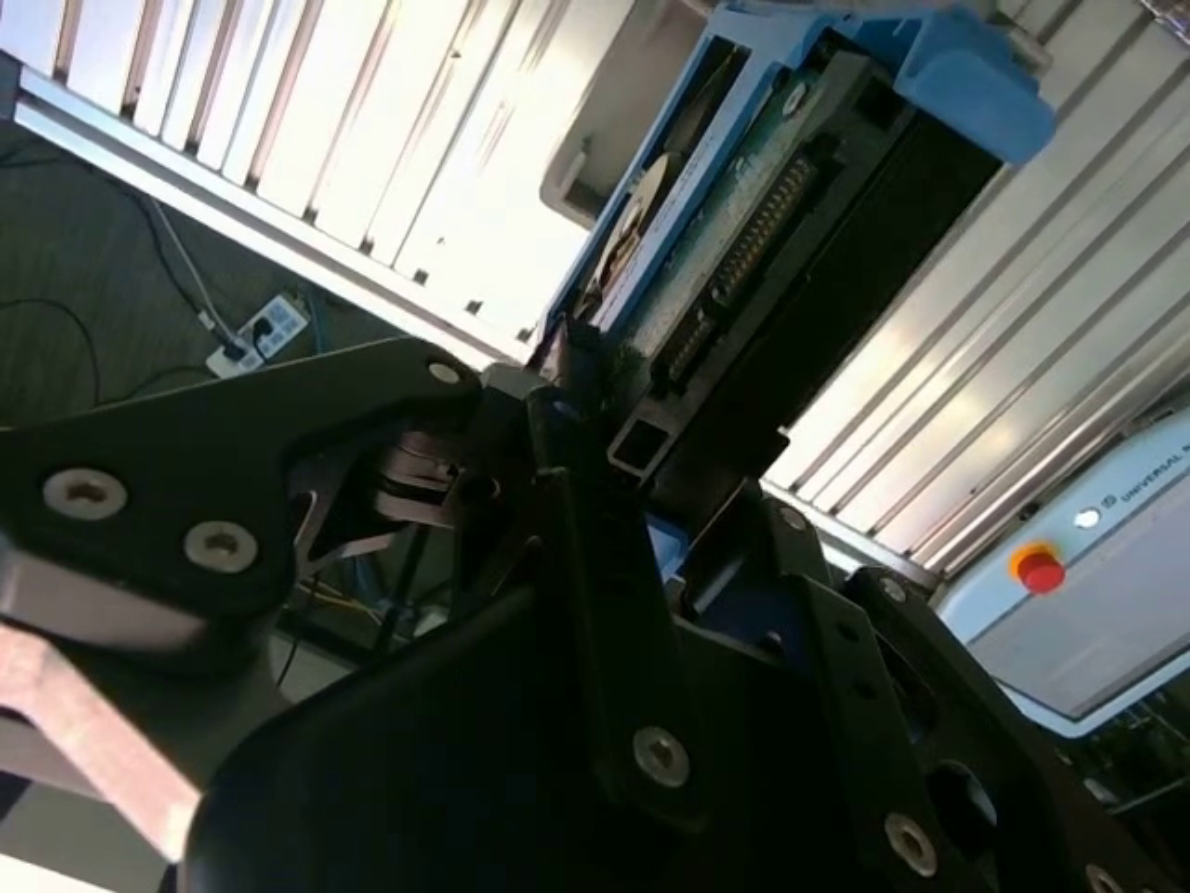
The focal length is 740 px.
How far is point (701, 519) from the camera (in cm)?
13.3
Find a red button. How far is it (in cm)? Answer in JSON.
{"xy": [1038, 568], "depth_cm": 52.9}
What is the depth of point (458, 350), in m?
0.52
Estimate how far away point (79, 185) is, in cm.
130.7
